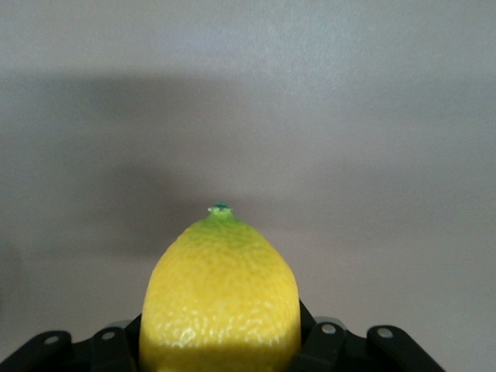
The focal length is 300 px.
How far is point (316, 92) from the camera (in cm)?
23.2
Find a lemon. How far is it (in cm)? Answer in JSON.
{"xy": [221, 306], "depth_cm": 9.5}
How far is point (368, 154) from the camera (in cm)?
25.4
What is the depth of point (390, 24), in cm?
21.9
